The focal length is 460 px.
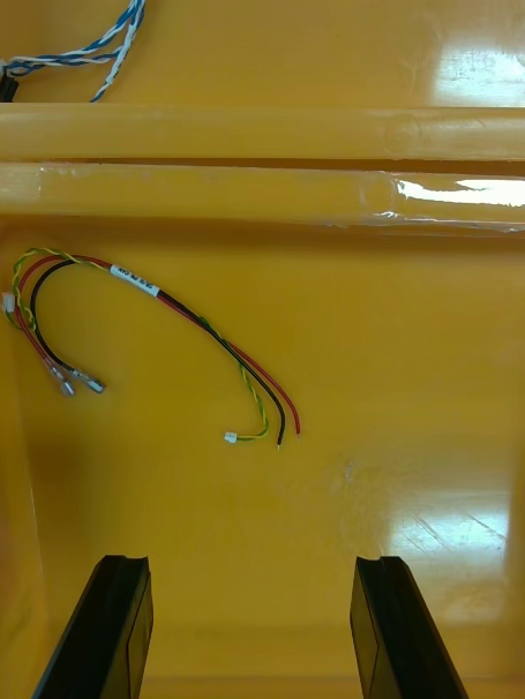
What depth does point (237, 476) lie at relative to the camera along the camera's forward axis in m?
0.24

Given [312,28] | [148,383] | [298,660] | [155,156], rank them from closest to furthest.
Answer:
1. [155,156]
2. [312,28]
3. [148,383]
4. [298,660]

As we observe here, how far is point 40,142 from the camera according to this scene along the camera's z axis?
5.23 inches

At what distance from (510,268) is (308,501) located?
15.4 cm

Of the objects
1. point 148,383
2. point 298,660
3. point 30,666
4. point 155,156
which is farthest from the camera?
point 298,660

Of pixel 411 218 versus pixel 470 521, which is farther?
pixel 470 521

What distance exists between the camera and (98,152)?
0.14 m

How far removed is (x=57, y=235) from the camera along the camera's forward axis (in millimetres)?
202

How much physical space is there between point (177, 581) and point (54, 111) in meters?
0.24

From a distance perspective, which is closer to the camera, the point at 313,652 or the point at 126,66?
the point at 126,66

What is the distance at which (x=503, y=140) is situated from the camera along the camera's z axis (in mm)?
138

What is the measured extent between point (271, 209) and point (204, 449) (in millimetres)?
137

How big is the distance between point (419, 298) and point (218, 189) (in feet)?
0.39

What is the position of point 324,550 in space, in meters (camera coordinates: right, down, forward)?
(0.035, 0.112, 0.254)

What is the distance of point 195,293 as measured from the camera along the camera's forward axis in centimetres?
21.2

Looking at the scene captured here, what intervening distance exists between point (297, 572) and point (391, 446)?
0.301 ft

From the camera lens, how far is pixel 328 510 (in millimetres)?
247

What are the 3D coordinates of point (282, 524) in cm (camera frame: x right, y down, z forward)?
(1.1, 9.5, 24.8)

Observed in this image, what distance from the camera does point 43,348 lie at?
0.22 m

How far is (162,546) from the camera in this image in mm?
249

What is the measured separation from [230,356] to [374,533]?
0.422ft

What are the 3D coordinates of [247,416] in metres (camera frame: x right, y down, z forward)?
(-0.008, 0.034, 0.230)

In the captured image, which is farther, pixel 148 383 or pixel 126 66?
pixel 148 383
